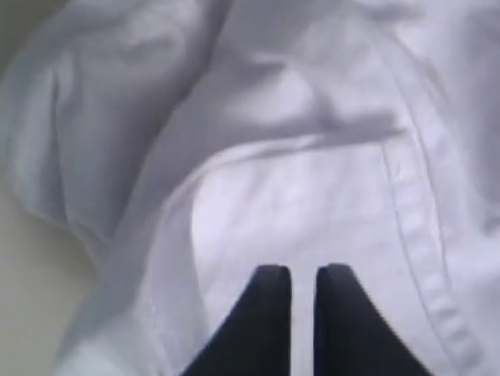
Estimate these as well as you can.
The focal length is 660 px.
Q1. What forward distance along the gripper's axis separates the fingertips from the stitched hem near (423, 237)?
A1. Something like 7.5 cm.

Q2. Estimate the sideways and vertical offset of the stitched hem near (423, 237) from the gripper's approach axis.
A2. It's 3.8 cm right and 2.9 cm down in the gripper's frame.

